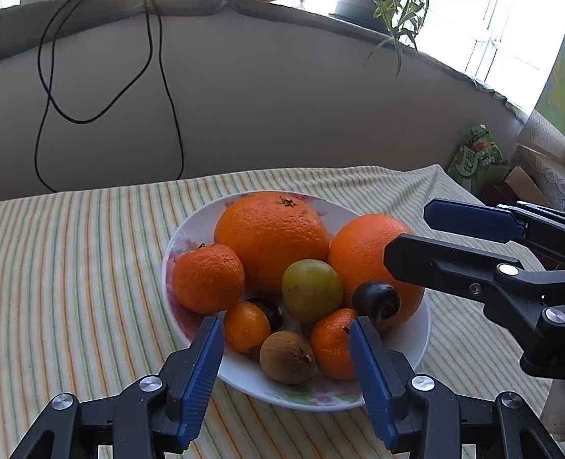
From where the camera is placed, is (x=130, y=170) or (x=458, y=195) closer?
(x=458, y=195)

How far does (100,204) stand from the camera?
0.242 meters

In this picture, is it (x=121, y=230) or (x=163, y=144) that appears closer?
(x=121, y=230)

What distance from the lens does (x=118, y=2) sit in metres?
0.282

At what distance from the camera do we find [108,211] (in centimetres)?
23.9

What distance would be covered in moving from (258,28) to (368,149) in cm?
36.9

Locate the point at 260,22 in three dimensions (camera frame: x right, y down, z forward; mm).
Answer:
(-34, -311, 390)

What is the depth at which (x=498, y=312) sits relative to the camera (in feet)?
0.255

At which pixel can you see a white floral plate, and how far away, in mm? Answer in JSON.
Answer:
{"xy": [414, 342], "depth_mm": 173}

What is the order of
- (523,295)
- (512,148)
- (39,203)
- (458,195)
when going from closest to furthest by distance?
(523,295), (39,203), (458,195), (512,148)

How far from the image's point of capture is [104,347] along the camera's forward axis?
15.3 centimetres

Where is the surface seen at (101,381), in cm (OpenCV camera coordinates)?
(-10.1, 8.3, 13.6)

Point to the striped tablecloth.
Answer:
(14, 291)

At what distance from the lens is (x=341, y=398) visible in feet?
0.438

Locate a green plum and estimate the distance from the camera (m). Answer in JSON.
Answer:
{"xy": [311, 290], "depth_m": 0.156}

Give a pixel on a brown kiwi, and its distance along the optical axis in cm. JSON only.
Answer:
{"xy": [287, 357], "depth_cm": 13.7}

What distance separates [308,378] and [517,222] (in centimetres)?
13.9

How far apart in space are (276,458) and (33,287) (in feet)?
0.626

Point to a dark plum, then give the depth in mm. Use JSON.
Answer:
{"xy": [375, 301], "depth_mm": 139}

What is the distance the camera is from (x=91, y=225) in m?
0.221

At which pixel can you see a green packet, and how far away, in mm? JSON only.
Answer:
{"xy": [475, 157], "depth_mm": 744}

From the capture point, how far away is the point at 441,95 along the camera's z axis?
0.633 metres

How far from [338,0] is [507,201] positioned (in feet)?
2.228
